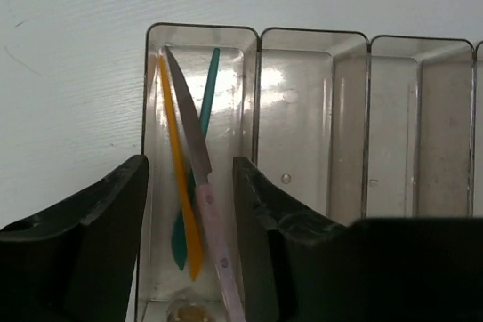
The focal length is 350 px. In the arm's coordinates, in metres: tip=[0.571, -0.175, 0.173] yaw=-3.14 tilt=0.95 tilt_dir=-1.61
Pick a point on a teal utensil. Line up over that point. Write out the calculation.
Teal utensil: at (177, 239)
Going straight down, the gripper lands at: (187, 156)
Gap right in the picture ≈ -0.007 m
Gap up in the picture ≈ -0.072 m
Picture right, in the arm's axes = (cos(yaw), sin(yaw)) = (cos(-3.14), sin(-3.14)) = (-1.000, -0.002)
Picture up, in the arm's axes = (-sin(yaw), cos(yaw)) = (0.002, -1.000)
Move = gap right × picture right + gap up × picture up = -0.007 × (-1.000, -0.002) + (-0.072) × (0.002, -1.000) = (0.007, 0.072) m
Goal = tip + move = (0.571, -0.175) + (0.007, 0.072) = (0.578, -0.103) m
Length of the move = √(0.007² + 0.072²) = 0.072 m
Lined up before the move (within 0.02 m)? 0.072 ≥ 0.02, so no
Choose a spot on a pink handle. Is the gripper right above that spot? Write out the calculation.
Pink handle: at (219, 250)
Going straight down, the gripper lands at: (187, 156)
Gap right in the picture ≈ 0.024 m
Gap up in the picture ≈ -0.066 m
Picture right, in the arm's axes = (cos(yaw), sin(yaw)) = (cos(-3.14), sin(-3.14)) = (-1.000, -0.002)
Picture up, in the arm's axes = (-sin(yaw), cos(yaw)) = (0.002, -1.000)
Move = gap right × picture right + gap up × picture up = 0.024 × (-1.000, -0.002) + (-0.066) × (0.002, -1.000) = (-0.024, 0.066) m
Goal = tip + move = (0.571, -0.175) + (-0.024, 0.066) = (0.547, -0.109) m
Length of the move = √((-0.024)² + 0.066²) = 0.070 m
Lined up (within 0.02 m)? 0.070 ≥ 0.02, so no
